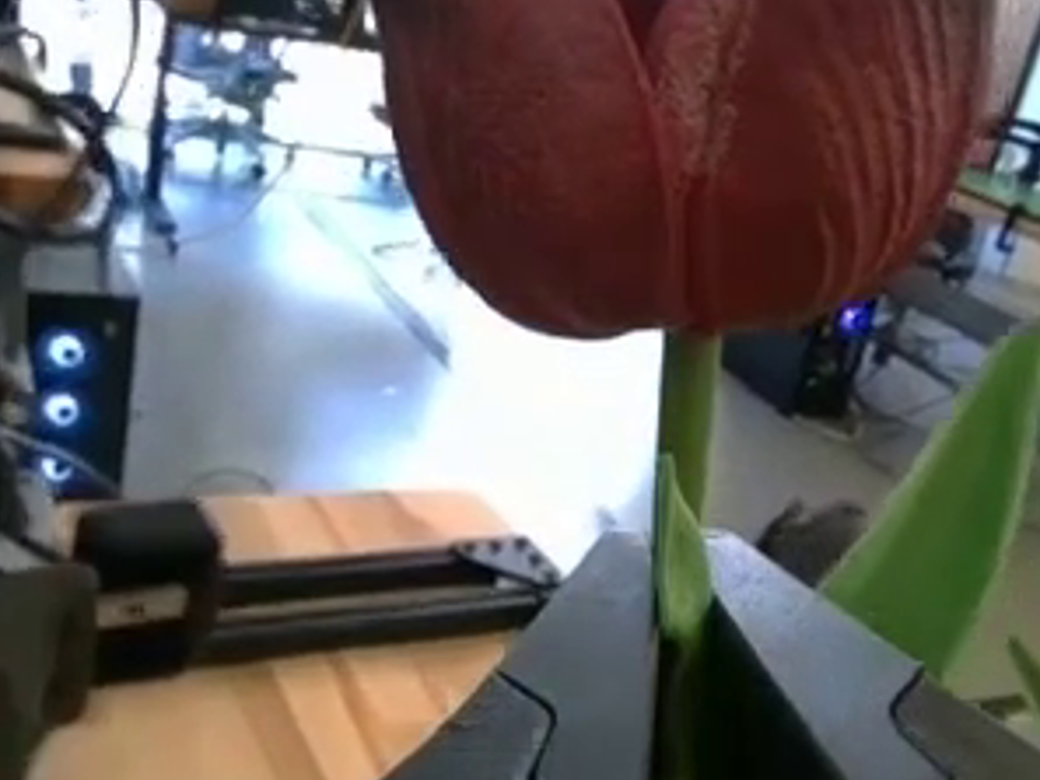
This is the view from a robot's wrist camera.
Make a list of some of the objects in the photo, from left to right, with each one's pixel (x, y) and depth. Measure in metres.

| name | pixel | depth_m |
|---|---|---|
| black computer tower | [82, 323] | 2.048 |
| black computer tower | [810, 369] | 3.718 |

